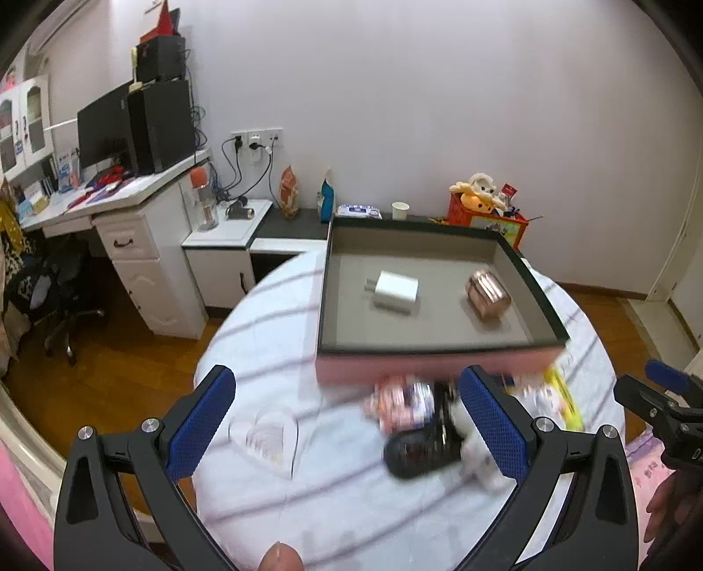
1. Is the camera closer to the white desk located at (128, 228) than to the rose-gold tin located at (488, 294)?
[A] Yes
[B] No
[B] No
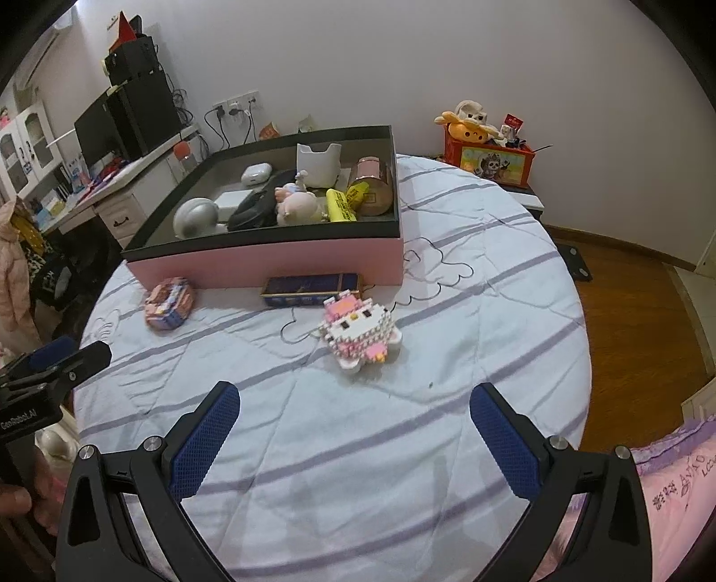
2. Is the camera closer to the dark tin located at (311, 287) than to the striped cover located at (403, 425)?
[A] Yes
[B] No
[B] No
